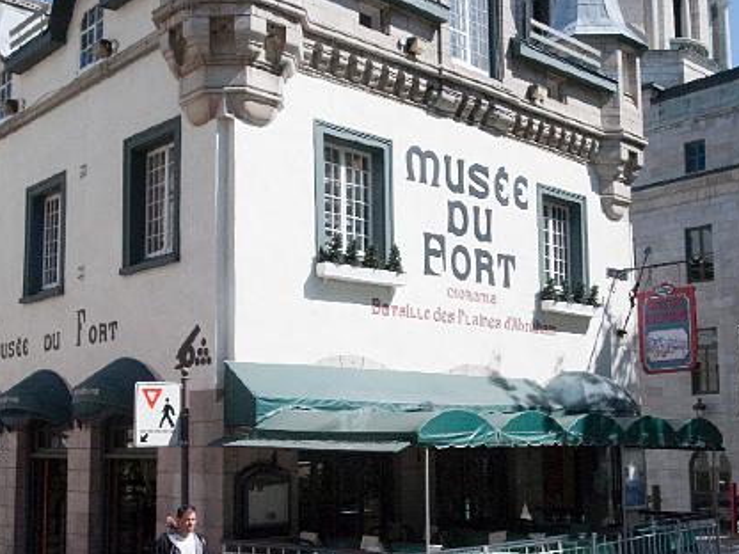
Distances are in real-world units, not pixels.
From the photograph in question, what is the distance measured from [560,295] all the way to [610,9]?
19.7 ft

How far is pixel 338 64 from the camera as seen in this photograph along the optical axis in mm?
14641

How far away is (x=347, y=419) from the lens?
11.7m

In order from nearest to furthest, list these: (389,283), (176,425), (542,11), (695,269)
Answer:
(176,425) < (389,283) < (695,269) < (542,11)

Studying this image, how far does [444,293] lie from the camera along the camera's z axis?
15510 mm

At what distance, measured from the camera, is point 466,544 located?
45.9 ft

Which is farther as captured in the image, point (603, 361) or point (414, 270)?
point (603, 361)

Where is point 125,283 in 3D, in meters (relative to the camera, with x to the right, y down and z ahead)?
(-3.32, 0.09, 14.88)

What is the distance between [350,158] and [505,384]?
391 centimetres

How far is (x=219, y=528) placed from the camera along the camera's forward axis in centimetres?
1280

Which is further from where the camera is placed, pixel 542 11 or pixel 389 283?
pixel 542 11

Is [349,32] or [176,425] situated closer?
[176,425]

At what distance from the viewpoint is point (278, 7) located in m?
13.7

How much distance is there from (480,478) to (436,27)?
22.2 feet

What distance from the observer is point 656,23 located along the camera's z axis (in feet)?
166

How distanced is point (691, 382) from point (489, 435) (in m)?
28.7

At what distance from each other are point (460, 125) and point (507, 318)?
9.84 feet

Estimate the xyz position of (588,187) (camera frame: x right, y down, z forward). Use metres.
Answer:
(3.75, -1.53, 18.58)

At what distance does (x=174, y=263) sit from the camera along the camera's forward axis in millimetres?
13865

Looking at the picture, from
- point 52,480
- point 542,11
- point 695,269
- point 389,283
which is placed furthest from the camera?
point 542,11

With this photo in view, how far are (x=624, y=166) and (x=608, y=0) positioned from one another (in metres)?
3.41

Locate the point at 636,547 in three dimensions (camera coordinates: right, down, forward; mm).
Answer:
(3378, 3421, 13632)

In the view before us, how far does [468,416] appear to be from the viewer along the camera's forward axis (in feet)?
35.8
